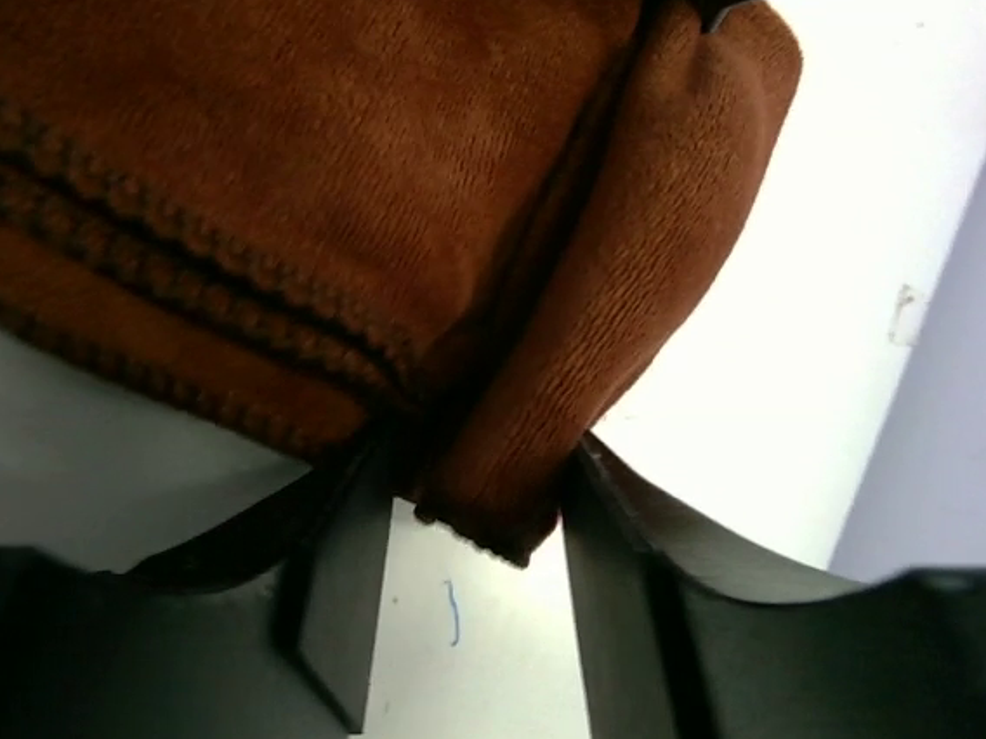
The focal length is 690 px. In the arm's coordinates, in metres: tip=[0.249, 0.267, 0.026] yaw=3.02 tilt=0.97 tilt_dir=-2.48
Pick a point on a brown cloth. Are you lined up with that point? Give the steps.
Brown cloth: at (316, 184)
Spot straight below the gripper: (472, 438)
Gap right in the image ≈ -0.034 m
Gap up in the image ≈ 0.053 m
Image right, in the arm's axes = (cos(yaw), sin(yaw)) = (cos(3.02), sin(3.02)) = (-0.993, 0.121)
Image up, in the arm's axes = (-sin(yaw), cos(yaw)) = (-0.121, -0.993)
Move = gap right × image right + gap up × image up = -0.034 × (-0.993, 0.121) + 0.053 × (-0.121, -0.993) = (0.027, -0.057) m
Goal = tip + move = (0.249, 0.267) + (0.027, -0.057) = (0.276, 0.210) m
Distance to move = √(0.027² + (-0.057)²) = 0.063 m
Lined up (within 0.02 m)? 0.063 ≥ 0.02, so no
